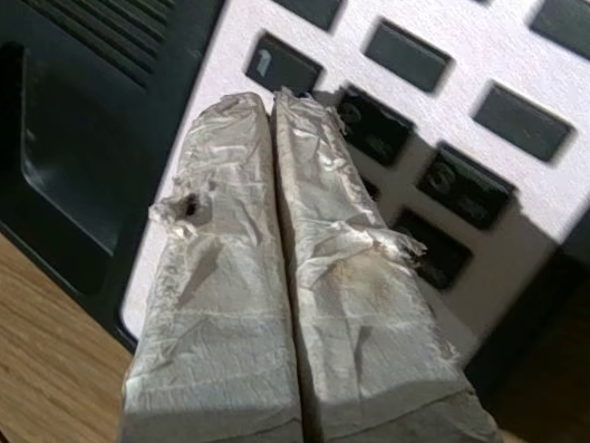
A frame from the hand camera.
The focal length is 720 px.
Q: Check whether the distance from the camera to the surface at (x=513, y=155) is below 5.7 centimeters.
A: nope
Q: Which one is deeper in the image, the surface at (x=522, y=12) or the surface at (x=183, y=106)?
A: the surface at (x=183, y=106)
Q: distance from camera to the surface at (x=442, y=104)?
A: roughly 12 centimeters
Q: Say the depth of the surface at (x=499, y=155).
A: roughly 12 centimeters
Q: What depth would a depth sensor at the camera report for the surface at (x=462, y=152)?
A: roughly 13 centimeters
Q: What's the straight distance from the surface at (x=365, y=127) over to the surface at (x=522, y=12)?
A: roughly 3 centimeters
